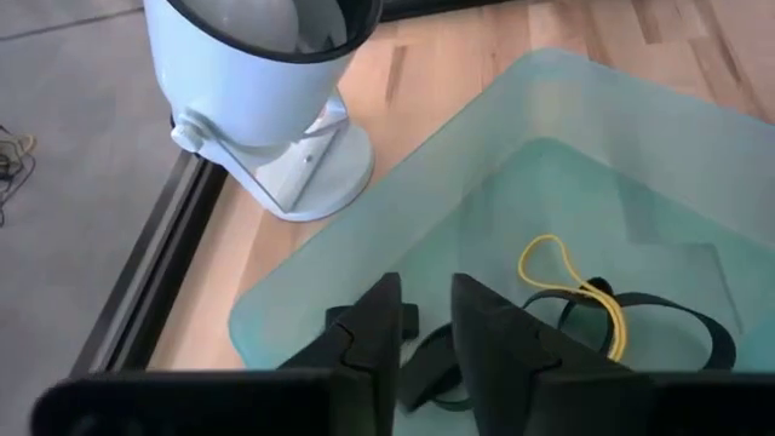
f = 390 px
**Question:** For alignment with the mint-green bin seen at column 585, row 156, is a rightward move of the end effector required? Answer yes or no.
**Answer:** yes

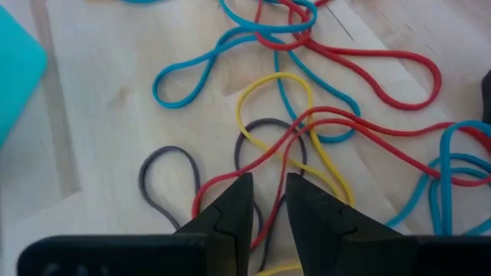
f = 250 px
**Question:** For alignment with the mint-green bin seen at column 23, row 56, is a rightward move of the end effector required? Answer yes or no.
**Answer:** no

